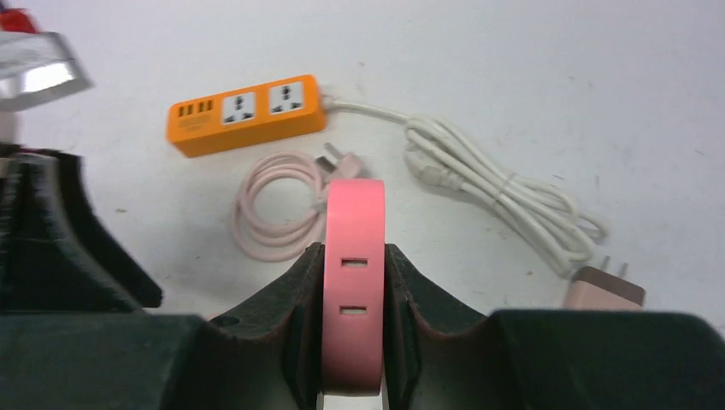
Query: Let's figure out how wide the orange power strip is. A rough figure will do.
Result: about 6 cm
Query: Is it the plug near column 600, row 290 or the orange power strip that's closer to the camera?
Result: the plug
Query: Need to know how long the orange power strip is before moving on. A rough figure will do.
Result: about 16 cm
